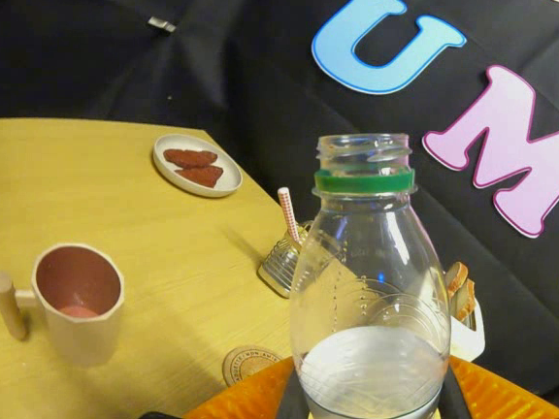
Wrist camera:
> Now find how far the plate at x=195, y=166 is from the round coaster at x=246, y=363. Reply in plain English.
Straight-line distance, the round coaster at x=246, y=363 to the plate at x=195, y=166: 19.4 in.
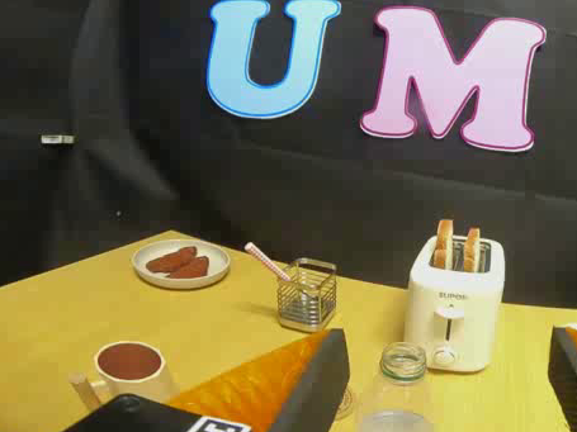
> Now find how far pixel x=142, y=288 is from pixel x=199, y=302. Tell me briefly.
Straight-line distance, pixel x=199, y=302 to pixel x=142, y=288: 5.2 in.
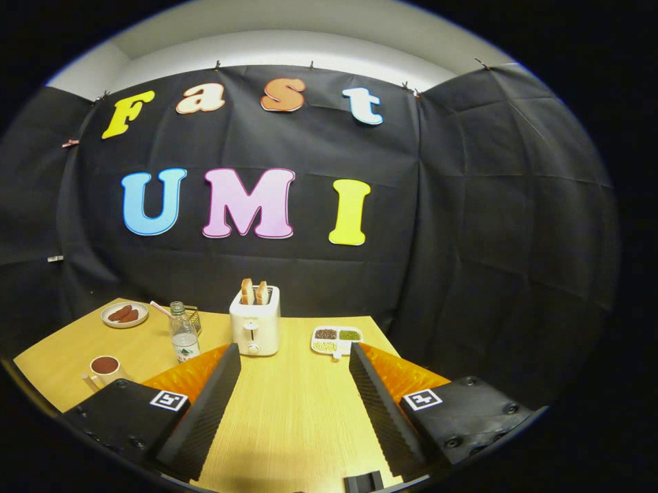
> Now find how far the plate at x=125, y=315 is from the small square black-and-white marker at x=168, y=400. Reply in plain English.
Straight-line distance, the small square black-and-white marker at x=168, y=400 to the plate at x=125, y=315: 34.3 in.
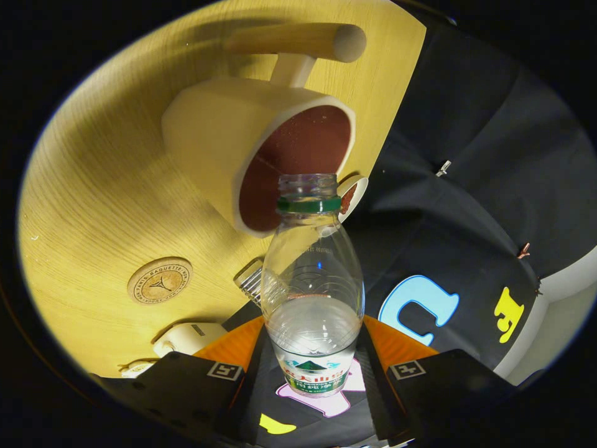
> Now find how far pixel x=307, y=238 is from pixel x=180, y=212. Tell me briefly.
Straight-line distance, pixel x=180, y=212 to pixel x=307, y=238: 6.3 in.
